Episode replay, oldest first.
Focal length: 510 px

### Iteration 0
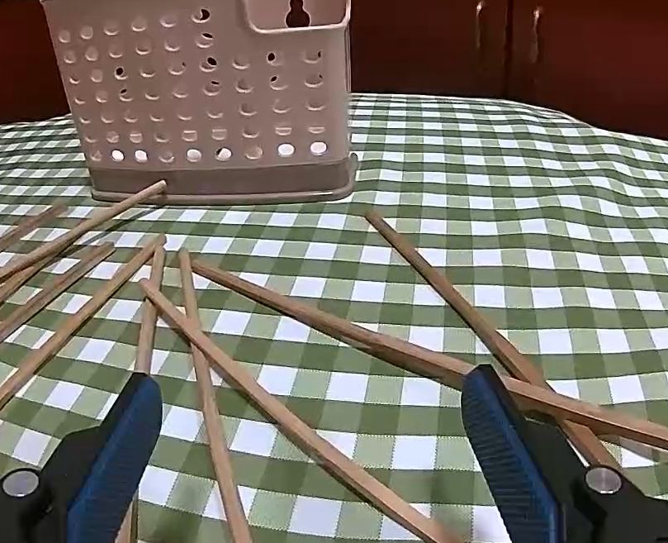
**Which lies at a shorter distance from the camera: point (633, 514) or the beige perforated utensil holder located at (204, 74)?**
Point (633, 514)

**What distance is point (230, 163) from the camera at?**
293mm

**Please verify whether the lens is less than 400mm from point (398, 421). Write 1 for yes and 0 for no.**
1

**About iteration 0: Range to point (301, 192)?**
304mm

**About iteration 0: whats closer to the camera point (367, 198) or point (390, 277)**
Point (390, 277)


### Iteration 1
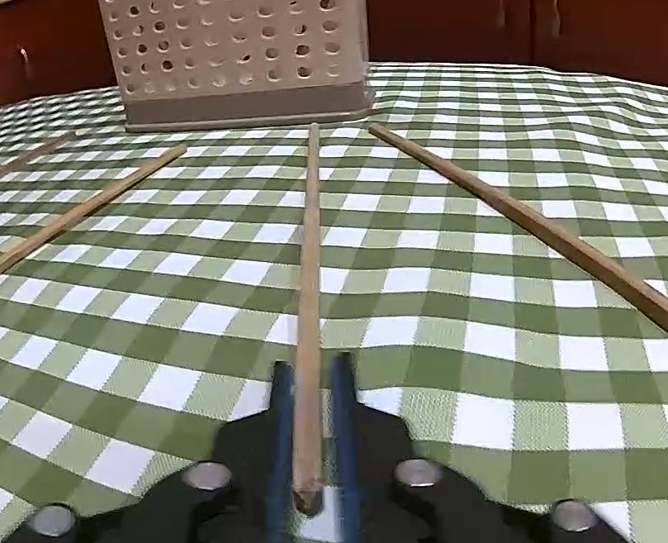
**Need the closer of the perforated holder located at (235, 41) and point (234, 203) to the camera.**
Point (234, 203)

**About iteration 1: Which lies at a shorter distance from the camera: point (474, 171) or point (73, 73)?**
Point (474, 171)


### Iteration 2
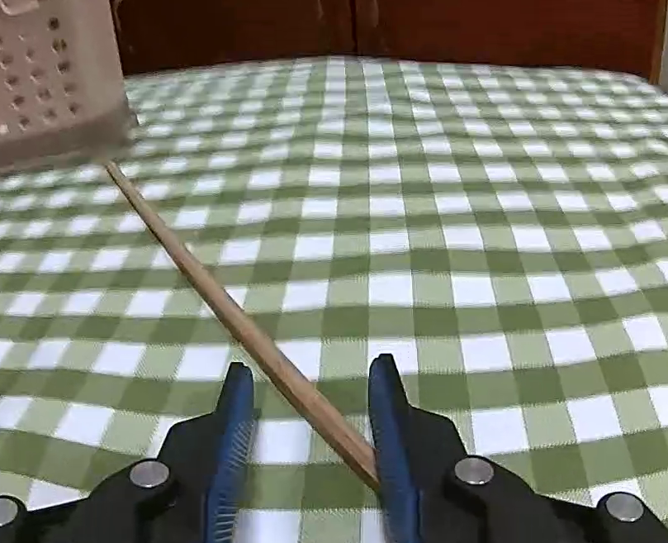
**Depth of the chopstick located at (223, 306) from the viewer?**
169mm

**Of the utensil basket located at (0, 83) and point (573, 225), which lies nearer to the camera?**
Point (573, 225)

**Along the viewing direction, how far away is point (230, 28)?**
635mm

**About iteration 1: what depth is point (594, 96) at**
330mm

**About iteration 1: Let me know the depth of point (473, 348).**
137mm


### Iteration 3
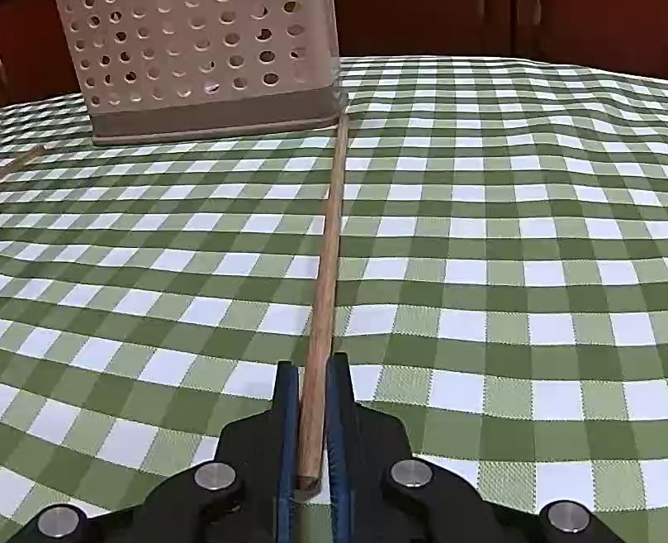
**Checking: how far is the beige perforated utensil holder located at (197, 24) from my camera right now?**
267mm


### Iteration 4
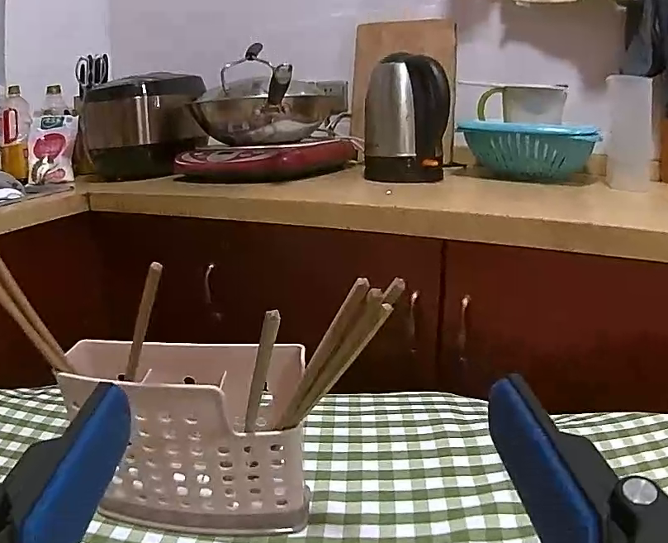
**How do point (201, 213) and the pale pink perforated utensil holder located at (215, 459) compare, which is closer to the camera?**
The pale pink perforated utensil holder located at (215, 459)

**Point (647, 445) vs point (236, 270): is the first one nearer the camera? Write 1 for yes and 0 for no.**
1

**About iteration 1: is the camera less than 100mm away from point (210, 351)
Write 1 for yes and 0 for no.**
0

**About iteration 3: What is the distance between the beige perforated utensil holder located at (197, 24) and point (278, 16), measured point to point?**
50mm

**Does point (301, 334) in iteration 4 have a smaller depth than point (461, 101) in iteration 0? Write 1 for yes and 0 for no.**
0

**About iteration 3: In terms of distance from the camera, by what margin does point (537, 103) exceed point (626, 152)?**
65mm

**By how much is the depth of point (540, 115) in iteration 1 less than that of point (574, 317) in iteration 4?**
319mm

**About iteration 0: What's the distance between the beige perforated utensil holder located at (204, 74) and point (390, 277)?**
148mm

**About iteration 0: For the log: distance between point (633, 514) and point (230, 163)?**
273mm

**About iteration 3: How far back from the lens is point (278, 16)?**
260mm

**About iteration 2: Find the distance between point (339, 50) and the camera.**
602mm

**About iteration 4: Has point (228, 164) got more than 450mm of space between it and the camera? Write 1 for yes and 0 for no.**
1

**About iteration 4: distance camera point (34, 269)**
851mm

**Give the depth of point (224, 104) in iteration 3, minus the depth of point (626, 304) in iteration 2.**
138mm

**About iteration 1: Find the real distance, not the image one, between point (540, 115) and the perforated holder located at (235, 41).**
200mm

